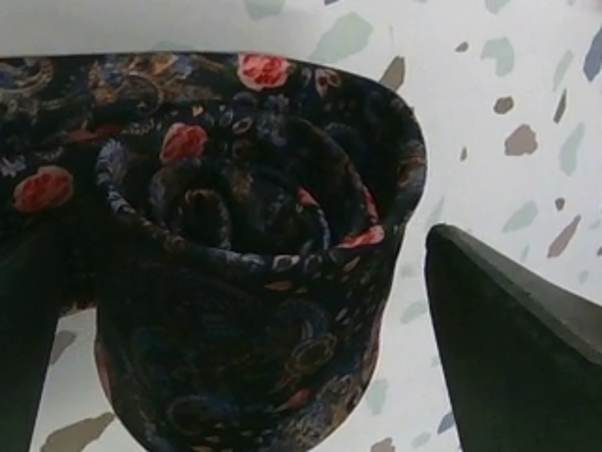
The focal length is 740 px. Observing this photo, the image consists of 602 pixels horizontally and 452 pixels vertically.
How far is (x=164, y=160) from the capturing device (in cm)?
14.2

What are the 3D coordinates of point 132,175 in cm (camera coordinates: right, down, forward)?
(-3.1, -0.9, 13.5)

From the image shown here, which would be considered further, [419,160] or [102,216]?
[419,160]

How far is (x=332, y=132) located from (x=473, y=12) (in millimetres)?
77

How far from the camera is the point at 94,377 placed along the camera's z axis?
0.179m

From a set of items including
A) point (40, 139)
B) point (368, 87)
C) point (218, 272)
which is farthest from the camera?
point (368, 87)

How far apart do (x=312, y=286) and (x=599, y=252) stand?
0.865 ft

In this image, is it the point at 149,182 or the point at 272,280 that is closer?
the point at 272,280

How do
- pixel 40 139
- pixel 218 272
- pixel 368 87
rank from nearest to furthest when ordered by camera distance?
1. pixel 218 272
2. pixel 40 139
3. pixel 368 87

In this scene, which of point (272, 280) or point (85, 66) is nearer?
point (272, 280)

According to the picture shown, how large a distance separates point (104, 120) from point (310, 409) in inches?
2.64

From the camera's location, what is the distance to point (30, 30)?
129 millimetres

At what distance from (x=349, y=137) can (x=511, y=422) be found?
0.236ft

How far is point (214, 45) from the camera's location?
0.157 metres

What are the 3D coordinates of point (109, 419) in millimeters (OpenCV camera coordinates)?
(-49, 49, 189)

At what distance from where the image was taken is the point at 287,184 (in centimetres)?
15.0

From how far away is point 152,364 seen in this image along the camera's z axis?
0.126m

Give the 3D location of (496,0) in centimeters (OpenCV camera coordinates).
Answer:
(5.7, -6.6, 21.4)

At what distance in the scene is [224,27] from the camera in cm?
15.6

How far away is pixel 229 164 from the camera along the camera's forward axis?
0.150 metres

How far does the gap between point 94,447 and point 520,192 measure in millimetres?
171

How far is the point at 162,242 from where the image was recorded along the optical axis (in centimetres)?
11.2

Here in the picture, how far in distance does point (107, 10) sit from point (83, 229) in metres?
0.044
